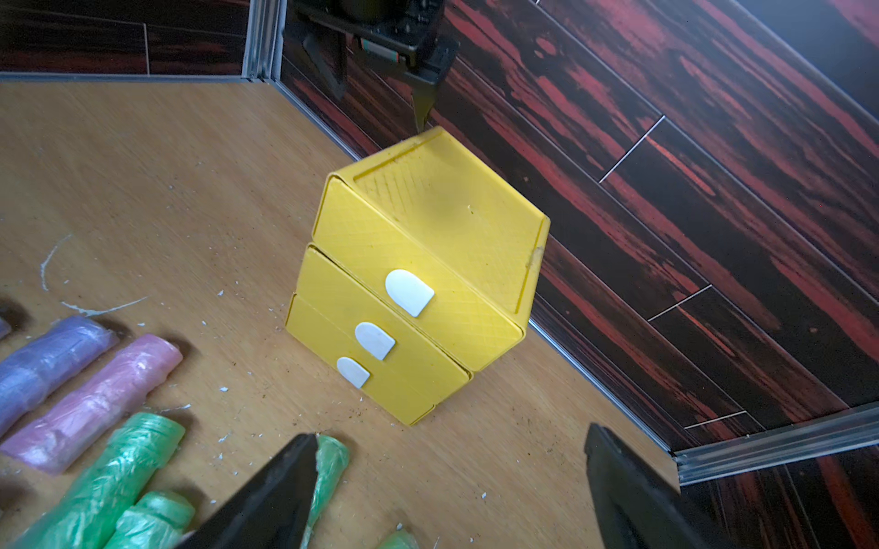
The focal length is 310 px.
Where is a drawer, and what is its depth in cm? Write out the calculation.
Location: (358, 237)
Endpoints: (320, 207), (502, 353)
Span in the image = √((502 - 320)² + (353 - 207)²) = 233 px
Actual span ≈ 18.7 cm
Depth = focal length · actual span / span in the image = 310 · 18.7 / 233 = 24.9 cm
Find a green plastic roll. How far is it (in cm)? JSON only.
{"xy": [151, 527], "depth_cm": 21.3}
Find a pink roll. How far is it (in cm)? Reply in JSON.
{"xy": [138, 363], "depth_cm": 26.1}
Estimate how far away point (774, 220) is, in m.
0.41
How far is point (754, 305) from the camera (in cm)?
46.4
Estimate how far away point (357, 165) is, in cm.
25.1
